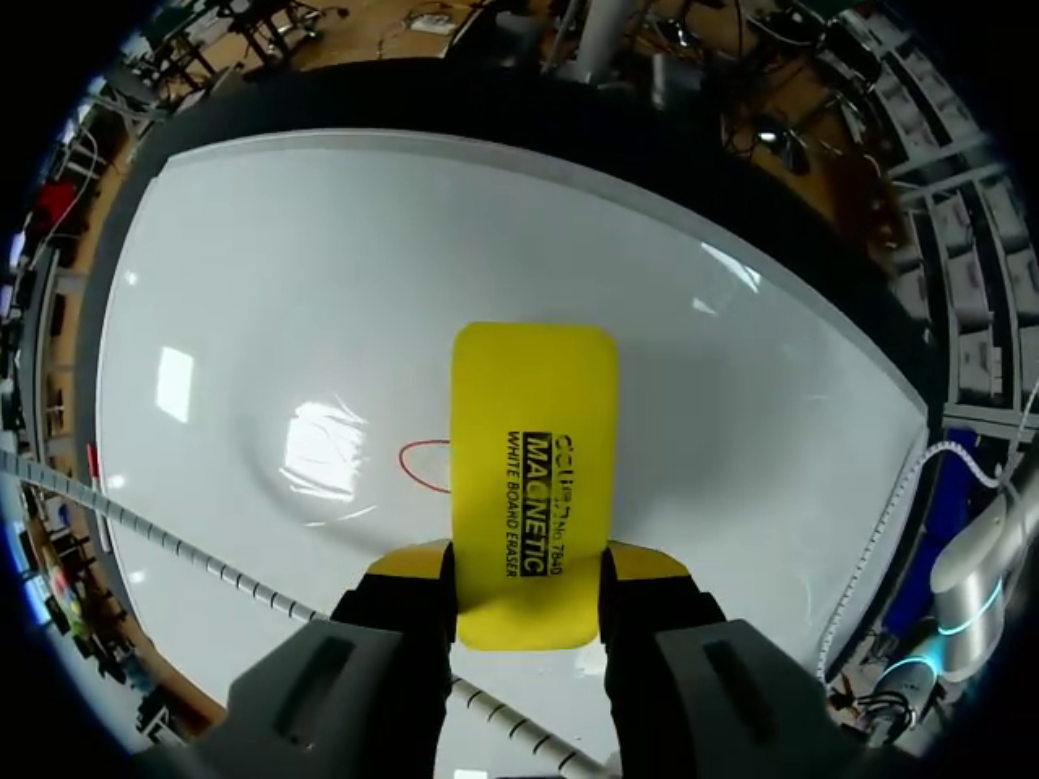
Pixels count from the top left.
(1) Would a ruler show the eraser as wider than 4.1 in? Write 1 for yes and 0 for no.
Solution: 0
